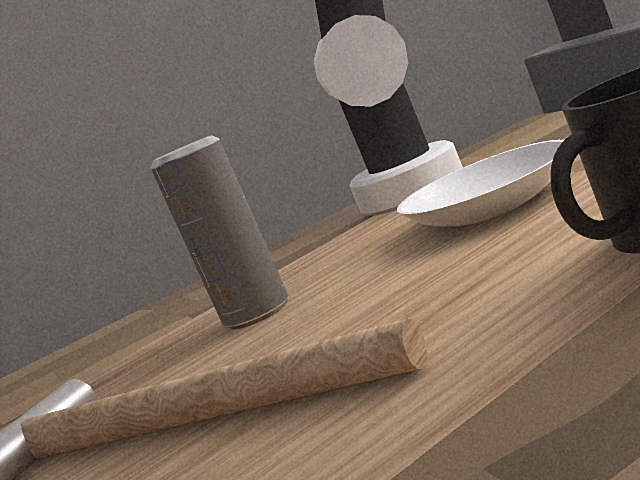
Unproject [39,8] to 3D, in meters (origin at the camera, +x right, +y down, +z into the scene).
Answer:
(-1.175, -0.969, 3.997)

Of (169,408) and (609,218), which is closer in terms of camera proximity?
(609,218)

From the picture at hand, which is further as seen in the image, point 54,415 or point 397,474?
point 54,415

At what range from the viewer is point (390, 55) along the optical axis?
0.849 m

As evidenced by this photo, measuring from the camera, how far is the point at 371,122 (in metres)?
0.875

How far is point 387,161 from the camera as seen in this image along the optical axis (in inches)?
34.70

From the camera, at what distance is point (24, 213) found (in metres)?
4.194

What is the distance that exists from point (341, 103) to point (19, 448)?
1.510 feet

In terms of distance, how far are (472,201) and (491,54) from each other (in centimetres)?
340.3

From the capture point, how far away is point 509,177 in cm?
75.8

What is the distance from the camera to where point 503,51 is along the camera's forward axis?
391.8 centimetres

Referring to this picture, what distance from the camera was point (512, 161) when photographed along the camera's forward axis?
2.507 ft

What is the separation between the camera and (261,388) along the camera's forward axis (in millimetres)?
485

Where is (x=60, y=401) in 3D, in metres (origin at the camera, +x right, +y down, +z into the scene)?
(-0.164, 0.102, 0.602)

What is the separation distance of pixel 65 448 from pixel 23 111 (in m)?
3.773

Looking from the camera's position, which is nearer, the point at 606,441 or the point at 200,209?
the point at 606,441

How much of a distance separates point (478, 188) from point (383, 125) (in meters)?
0.142

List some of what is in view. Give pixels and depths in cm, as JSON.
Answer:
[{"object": "can", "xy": [220, 233], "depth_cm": 66.6}, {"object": "hammer", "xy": [207, 393], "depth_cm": 50.1}]
